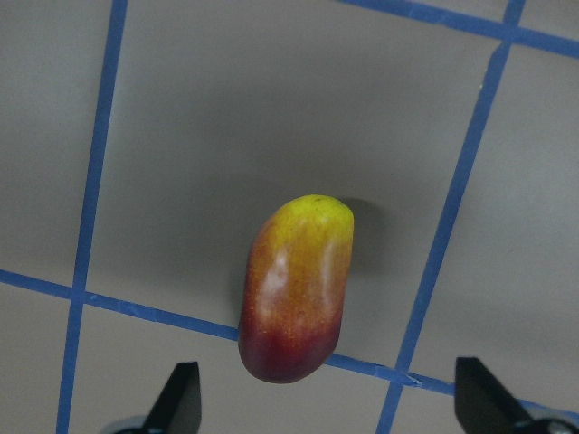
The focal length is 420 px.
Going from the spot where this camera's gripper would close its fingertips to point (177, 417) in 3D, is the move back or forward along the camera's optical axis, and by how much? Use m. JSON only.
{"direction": "back", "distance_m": 0.042}

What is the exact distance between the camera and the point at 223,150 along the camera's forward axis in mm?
267

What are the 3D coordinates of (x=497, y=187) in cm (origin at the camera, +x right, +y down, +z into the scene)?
(12.6, -1.8, 25.9)

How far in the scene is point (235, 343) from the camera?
29.3 centimetres

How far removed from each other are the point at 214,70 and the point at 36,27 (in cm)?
11.6

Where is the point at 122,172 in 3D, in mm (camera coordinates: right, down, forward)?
(-112, -29, 274)

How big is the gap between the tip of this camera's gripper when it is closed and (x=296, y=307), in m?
0.076

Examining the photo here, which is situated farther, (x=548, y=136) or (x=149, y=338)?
(x=149, y=338)

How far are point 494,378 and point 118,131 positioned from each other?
0.248 m

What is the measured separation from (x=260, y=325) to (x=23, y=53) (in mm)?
227

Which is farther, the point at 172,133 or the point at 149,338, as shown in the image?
the point at 149,338

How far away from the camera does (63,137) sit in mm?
272

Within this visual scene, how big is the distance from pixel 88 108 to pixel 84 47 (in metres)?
0.037

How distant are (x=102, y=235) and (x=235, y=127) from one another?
0.117 metres

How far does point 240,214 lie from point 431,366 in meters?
0.165

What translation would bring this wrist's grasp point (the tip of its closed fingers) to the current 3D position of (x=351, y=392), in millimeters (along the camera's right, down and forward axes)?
(29, 65, 132)

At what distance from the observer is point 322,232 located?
22.7 centimetres

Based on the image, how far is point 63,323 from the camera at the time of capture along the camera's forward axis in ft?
0.976

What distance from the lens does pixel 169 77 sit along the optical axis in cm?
26.1

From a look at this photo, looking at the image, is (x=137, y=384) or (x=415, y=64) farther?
(x=137, y=384)

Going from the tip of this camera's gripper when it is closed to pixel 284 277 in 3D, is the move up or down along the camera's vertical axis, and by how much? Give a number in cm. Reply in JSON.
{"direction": "up", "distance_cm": 2.5}

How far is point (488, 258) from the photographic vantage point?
26.7 cm

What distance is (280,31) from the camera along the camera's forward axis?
0.821 feet

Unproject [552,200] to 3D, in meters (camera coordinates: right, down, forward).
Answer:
(0.160, -0.010, 0.258)

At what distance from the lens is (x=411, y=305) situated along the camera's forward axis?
0.907 ft
